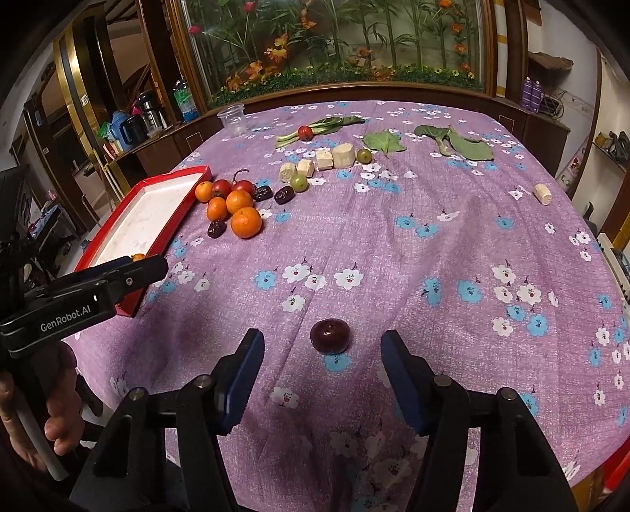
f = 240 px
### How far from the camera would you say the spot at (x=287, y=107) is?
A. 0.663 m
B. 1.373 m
A

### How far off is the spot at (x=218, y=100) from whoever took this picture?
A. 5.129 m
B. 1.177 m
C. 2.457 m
B

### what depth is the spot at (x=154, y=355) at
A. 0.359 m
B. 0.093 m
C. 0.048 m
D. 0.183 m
D

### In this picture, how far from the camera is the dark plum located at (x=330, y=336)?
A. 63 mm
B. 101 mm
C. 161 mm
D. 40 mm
C

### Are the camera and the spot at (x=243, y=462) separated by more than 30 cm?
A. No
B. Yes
A

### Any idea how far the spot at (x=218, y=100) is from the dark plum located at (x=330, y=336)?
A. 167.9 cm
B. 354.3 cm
A

